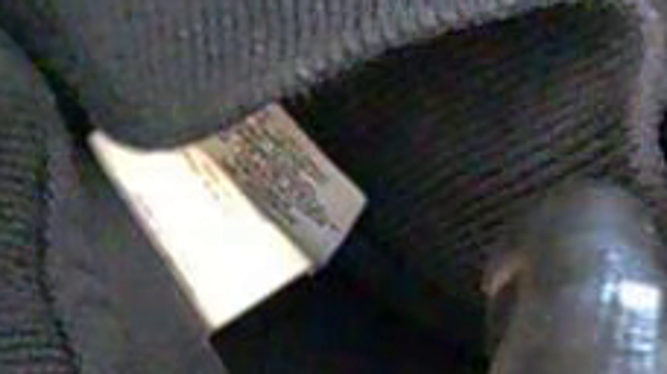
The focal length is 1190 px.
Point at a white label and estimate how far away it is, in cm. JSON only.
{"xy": [244, 205], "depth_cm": 9.9}
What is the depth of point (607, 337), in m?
0.063
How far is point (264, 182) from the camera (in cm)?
10.0
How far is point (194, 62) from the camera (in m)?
0.088
